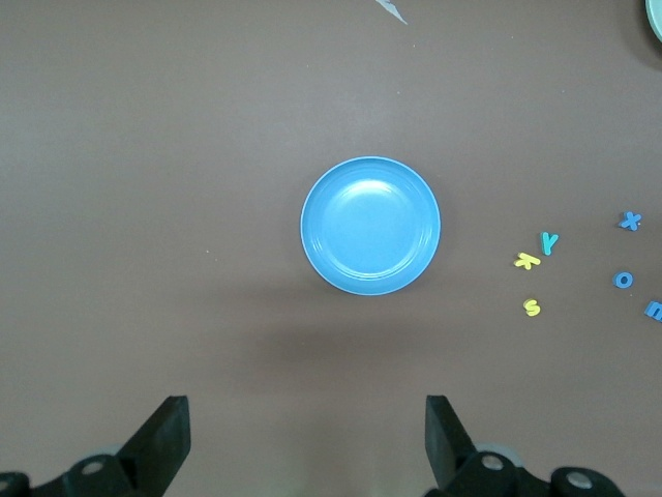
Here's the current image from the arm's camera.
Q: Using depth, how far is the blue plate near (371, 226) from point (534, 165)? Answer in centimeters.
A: I'd say 25.1 cm.
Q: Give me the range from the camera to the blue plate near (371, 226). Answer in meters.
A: I'd say 0.585 m.
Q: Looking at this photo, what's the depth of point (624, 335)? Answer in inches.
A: It's 24.2 in away.
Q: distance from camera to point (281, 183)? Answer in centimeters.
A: It's roughly 58.3 cm from the lens.
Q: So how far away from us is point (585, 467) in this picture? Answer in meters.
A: 0.649 m from the camera.
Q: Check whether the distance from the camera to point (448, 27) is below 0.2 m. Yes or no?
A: no
